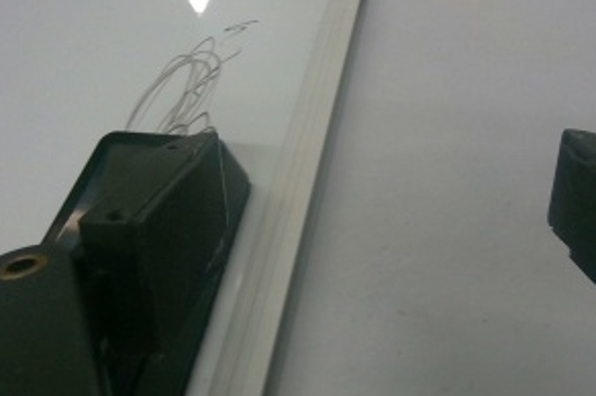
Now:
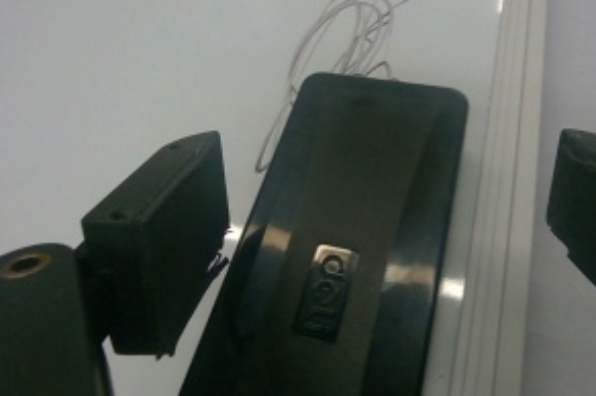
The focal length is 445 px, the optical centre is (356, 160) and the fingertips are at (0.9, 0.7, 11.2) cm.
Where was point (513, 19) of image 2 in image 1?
[317, 67]
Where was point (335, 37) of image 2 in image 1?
[169, 93]
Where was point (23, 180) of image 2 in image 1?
out of view
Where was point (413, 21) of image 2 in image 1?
[236, 74]
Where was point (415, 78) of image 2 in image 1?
[228, 124]
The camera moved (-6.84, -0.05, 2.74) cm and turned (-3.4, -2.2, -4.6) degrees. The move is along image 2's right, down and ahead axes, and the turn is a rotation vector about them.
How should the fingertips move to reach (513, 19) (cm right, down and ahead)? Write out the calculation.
Same point in image 1: (317, 67)
Lens distortion: small
Corrected for the turn = (317, 67) rotated by (3.4, 2.2, 4.6) degrees = (342, 37)
Shift in x = 342 − 513 = -171 px
Pixels from centre = 342 − 356 = -14 px
Depth = (focal length × move right − pixels from centre × move ahead) ÷ shift = (445 × (-6.84) − (-14) × 2.74) ÷ (-171) = (-3043.8 − (-38.36)) ÷ (-171) = -3005.44 ÷ (-171) = 17.6 cm
Right of the camera = (x − centre x) × depth ÷ focal length = (513 − 356) × 17.6 ÷ 445 = 6.2 cm
Down from the camera = (y − centre y) × depth ÷ focal length = (19 − 160) × 17.6 ÷ 445 = -5.6 cm
Offset = (right, down, depth) − fingertips = (6.2, -5.6, 17.6) − (0.9, 0.7, 11.2) = (5.3, -6.3, 6.4) cm
Would the fingertips close on that exact spot? no
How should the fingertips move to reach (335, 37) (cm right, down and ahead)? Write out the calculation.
Same point in image 1: (169, 93)
Lens distortion: small
Corrected for the turn = (169, 93) rotated by (3.4, 2.2, 4.6) degrees = (194, 53)
Shift in x = 194 − 335 = -141 px
Pixels from centre = 194 − 356 = -162 px
Depth = (focal length × move right − pixels from centre × move ahead) ÷ shift = (445 × (-6.84) − (-162) × 2.74) ÷ (-141) = (-3043.8 − (-443.88)) ÷ (-141) = -2599.92 ÷ (-141) = 18.4 cm
Right of the camera = (x − centre x) × depth ÷ focal length = (335 − 356) × 18.4 ÷ 445 = -0.9 cm
Down from the camera = (y − centre y) × depth ÷ focal length = (37 − 160) × 18.4 ÷ 445 = -5.1 cm
Offset = (right, down, depth) − fingertips = (-0.9, -5.1, 18.4) − (0.9, 0.7, 11.2) = (-1.8, -5.8, 7.2) cm
Would the fingertips close on that exact spot? no
